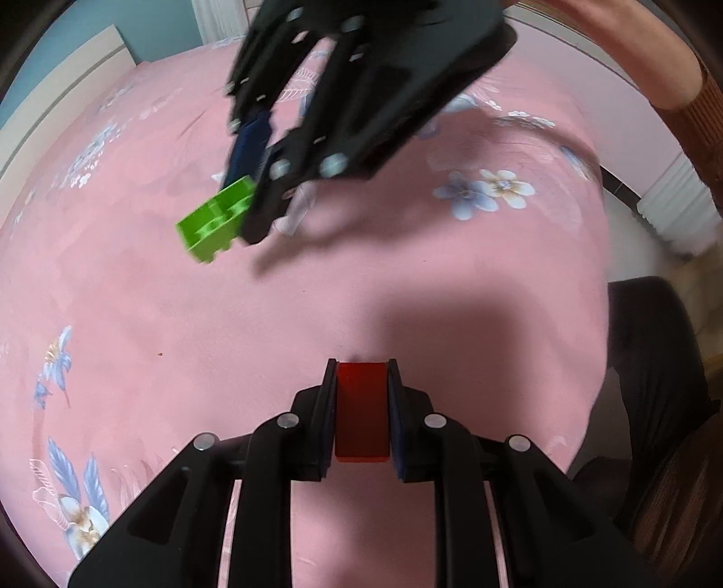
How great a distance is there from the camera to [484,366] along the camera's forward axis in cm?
12.7

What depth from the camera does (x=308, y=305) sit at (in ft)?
0.524

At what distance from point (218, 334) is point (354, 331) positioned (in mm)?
87

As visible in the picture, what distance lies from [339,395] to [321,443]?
1.14 inches

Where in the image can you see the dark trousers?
[654,362]

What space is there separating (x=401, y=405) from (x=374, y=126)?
0.085 metres

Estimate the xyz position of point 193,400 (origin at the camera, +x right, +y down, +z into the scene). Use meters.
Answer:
(-0.105, 0.061, 0.139)

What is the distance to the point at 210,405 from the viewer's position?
0.449 feet

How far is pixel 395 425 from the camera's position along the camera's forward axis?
0.082 meters

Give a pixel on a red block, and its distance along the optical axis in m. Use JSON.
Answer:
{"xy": [361, 415], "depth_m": 0.093}

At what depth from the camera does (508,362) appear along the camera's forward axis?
0.414ft

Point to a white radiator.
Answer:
(678, 212)

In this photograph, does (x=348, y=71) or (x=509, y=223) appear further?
(x=509, y=223)

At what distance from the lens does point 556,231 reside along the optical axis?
15.4 centimetres

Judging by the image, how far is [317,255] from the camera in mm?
173

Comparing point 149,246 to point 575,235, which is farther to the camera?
point 149,246

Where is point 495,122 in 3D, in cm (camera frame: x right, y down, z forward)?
(14.2, -19.2, 23.0)

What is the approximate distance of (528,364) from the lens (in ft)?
0.408

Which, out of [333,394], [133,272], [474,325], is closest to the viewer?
[333,394]

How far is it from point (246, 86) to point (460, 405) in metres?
0.182
